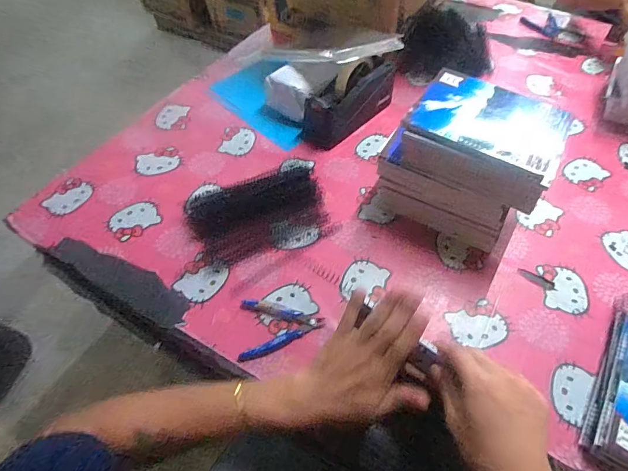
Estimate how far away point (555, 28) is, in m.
0.997
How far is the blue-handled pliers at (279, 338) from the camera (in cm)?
55.2
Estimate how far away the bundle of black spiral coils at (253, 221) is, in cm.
67.1
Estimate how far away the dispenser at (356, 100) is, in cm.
75.8
